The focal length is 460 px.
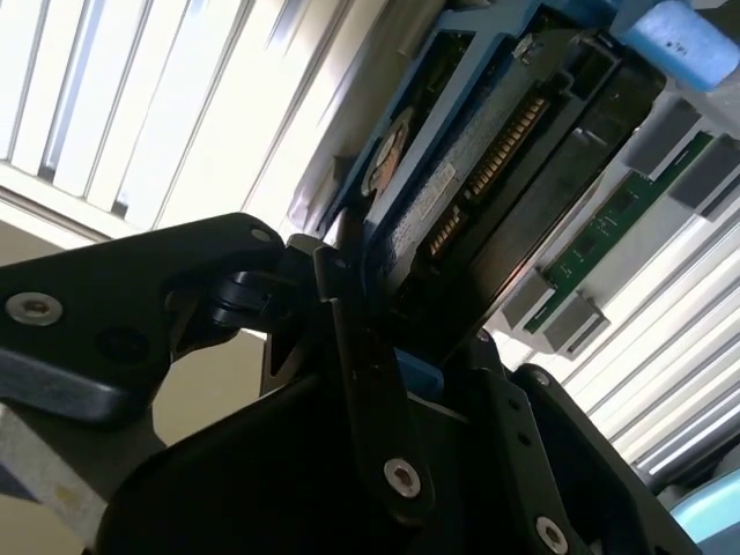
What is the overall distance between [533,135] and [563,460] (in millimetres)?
71

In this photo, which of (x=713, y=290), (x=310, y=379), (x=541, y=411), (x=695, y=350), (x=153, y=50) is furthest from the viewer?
(x=695, y=350)

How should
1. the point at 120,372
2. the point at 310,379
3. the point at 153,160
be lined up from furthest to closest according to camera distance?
the point at 153,160
the point at 310,379
the point at 120,372

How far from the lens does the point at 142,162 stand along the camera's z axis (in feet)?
0.825

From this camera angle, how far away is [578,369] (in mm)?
327

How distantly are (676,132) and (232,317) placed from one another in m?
0.229

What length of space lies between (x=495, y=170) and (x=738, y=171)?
20.0 cm

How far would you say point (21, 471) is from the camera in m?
0.061

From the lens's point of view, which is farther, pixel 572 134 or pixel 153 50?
pixel 153 50

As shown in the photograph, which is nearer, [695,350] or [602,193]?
[602,193]

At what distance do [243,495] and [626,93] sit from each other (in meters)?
0.096

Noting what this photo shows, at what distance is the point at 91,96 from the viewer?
0.768 ft

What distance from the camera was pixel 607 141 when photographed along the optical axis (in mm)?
90

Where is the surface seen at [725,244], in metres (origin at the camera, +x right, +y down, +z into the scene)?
(0.220, -0.019, 0.278)

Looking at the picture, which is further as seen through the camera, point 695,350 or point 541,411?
point 695,350

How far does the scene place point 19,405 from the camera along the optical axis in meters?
0.061

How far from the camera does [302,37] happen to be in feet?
0.722

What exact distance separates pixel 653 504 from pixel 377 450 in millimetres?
60

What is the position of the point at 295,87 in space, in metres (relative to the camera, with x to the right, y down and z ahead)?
(-0.037, -0.095, 0.232)

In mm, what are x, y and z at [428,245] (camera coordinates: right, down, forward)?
(15, -7, 112)

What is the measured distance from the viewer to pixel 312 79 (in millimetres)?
230

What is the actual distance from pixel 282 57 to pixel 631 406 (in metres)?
0.344

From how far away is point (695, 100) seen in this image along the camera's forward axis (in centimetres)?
22.4
